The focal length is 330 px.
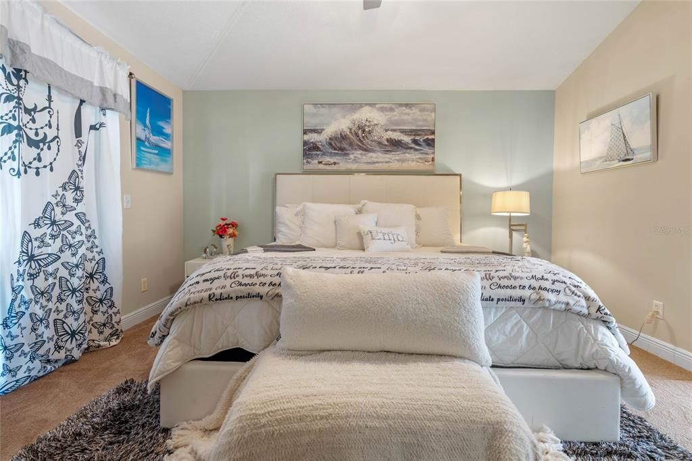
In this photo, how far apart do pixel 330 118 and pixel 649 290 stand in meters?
3.02

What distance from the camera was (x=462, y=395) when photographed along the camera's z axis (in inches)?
37.5

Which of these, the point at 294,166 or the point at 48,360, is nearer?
the point at 48,360

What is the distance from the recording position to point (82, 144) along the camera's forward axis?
212 centimetres

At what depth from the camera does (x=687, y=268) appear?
2061 millimetres

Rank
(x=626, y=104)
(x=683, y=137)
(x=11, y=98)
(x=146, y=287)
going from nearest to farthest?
(x=11, y=98) → (x=683, y=137) → (x=626, y=104) → (x=146, y=287)

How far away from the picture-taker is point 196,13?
247 centimetres

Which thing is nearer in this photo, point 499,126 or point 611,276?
point 611,276

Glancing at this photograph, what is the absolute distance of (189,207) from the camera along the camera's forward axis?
3537 mm

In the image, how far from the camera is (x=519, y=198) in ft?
9.96

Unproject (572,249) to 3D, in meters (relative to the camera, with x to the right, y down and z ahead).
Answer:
(2.14, 0.18, 3.14)

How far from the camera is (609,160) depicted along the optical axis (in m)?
2.64

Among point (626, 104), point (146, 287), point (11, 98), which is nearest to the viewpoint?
point (11, 98)

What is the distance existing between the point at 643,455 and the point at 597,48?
3062mm

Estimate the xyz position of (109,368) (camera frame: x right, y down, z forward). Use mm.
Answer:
(-1404, 815, 1963)

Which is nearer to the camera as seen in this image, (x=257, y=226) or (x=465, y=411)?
(x=465, y=411)

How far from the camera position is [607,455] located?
1248mm

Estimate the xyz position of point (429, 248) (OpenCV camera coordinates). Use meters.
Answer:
(0.67, 0.14, 2.66)

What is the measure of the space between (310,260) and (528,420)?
114 centimetres

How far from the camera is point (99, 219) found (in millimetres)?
2297

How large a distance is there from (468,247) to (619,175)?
1.30m

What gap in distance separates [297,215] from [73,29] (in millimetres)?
1974

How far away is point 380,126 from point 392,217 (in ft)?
3.92
